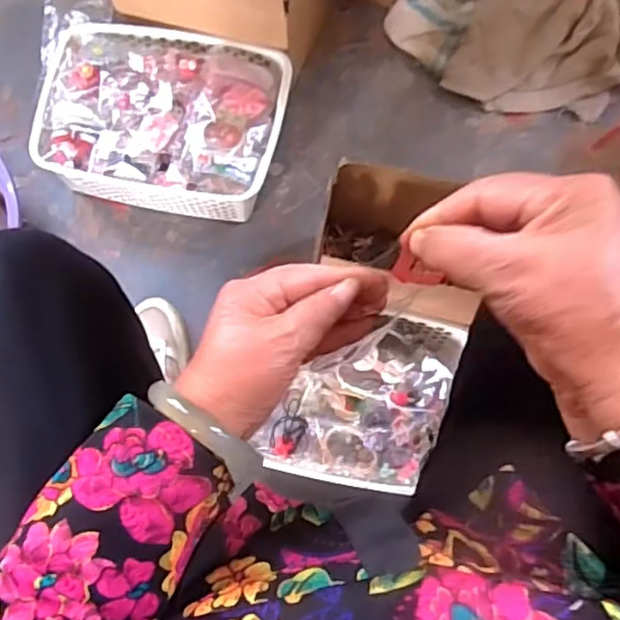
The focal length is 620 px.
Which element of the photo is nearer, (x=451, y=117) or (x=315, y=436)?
(x=315, y=436)

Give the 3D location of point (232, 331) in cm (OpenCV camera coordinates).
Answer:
(-4.2, 1.3, 32.7)

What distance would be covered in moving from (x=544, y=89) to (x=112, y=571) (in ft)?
2.697

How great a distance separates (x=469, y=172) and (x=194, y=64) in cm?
37.1

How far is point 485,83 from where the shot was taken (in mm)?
907

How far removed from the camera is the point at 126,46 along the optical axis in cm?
82.2

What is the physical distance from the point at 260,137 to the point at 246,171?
4.6 centimetres

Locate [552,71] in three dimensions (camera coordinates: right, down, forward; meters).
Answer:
(0.272, -0.268, 0.900)

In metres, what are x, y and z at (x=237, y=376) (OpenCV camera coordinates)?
(-0.039, 0.036, 0.320)

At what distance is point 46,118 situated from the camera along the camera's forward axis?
78.8 cm

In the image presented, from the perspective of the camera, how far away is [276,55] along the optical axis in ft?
2.693

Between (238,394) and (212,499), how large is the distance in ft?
0.207

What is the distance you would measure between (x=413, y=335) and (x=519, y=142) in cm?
32.6

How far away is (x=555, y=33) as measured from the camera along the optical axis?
0.877 metres

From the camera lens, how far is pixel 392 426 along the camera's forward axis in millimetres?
709

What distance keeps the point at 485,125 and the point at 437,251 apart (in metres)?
0.628

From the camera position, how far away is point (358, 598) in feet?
0.800

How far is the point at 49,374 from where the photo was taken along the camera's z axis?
14.07 inches

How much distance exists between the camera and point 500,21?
0.871 metres
